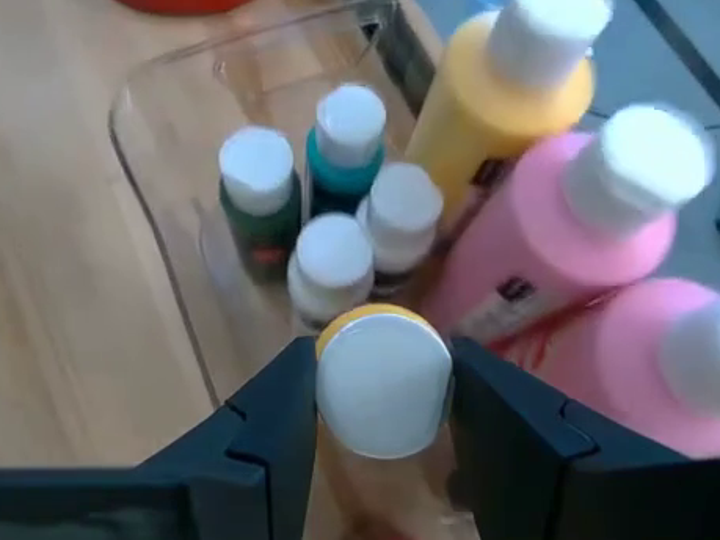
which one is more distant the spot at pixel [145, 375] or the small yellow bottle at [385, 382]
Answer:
the spot at pixel [145, 375]
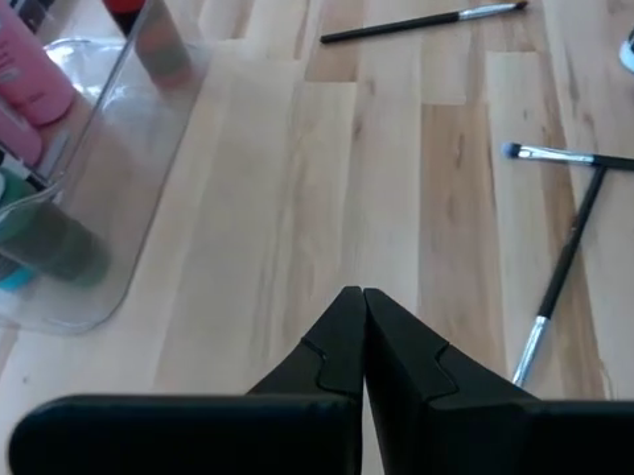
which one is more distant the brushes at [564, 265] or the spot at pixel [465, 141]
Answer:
the spot at pixel [465, 141]
